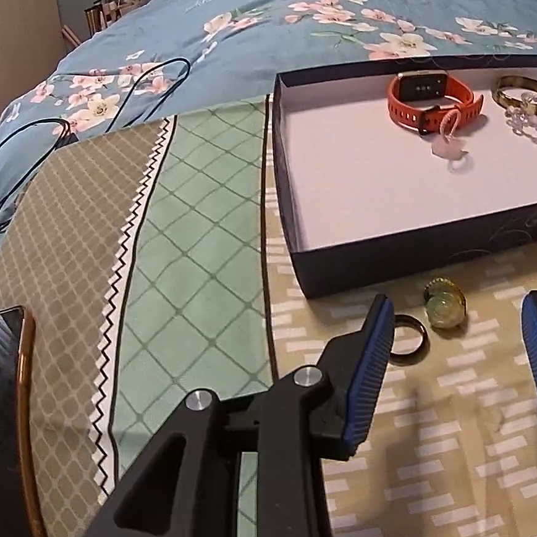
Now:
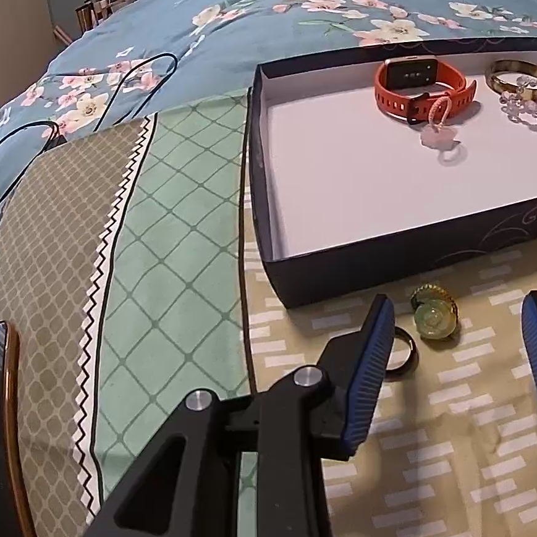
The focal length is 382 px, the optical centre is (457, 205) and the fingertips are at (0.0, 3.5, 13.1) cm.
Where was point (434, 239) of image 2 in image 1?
[445, 238]
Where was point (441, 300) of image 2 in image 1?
[451, 293]
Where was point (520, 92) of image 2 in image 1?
[524, 107]
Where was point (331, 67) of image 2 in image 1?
[347, 79]
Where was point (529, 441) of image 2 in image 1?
[530, 422]
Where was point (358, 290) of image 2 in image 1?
[374, 283]
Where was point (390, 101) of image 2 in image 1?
[403, 113]
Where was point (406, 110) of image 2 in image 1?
[417, 121]
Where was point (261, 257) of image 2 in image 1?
[287, 248]
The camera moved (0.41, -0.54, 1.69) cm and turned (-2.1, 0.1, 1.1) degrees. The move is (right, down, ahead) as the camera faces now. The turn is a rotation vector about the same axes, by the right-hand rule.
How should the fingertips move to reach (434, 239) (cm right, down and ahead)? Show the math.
Same point in image 1: (445, 238)
Lens distortion: small
With the camera's turn undone = (445, 238) rotated by (2.1, -0.1, -1.1) degrees = (445, 224)
Parallax in y = 224 − 239 = -15 px
Pixels from centre = 224 − 205 = 19 px
Depth = (focal length × move down − pixels from centre × move ahead) / parallax = (382 × (-0.54) − 19 × 1.69) / (-15) = (-206.28 − 32.11) / (-15) = -238.39 / (-15) = 15.9 cm
Right of the camera = (x − centre x) × depth / focal length = (434 − 457) × 15.9 / 382 = -1.0 cm
Down from the camera = (y − centre y) × depth / focal length = (239 − 205) × 15.9 / 382 = 1.4 cm
From the fingertips = (right, down, depth) − fingertips = (-1.0, 1.4, 15.9) − (0.0, 3.5, 13.1) = (-1.0, -2.1, 2.8) cm
Between the fingers? no
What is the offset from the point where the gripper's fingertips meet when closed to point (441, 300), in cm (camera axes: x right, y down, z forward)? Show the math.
Same point in image 1: (451, 293)
Lens distortion: small
With the camera's turn undone = (451, 293) rotated by (2.1, -0.1, -1.1) degrees = (452, 278)
Parallax in y = 278 − 300 = -22 px
Pixels from centre = 278 − 205 = 73 px
Depth = (focal length × move down − pixels from centre × move ahead) / parallax = (382 × (-0.54) − 73 × 1.69) / (-22) = (-206.28 − 123.37) / (-22) = -329.65 / (-22) = 15.0 cm
Right of the camera = (x − centre x) × depth / focal length = (441 − 457) × 15.0 / 382 = -0.6 cm
Down from the camera = (y − centre y) × depth / focal length = (300 − 205) × 15.0 / 382 = 3.7 cm
From the fingertips = (right, down, depth) − fingertips = (-0.6, 3.7, 15.0) − (0.0, 3.5, 13.1) = (-0.6, 0.2, 1.9) cm
Between the fingers? no
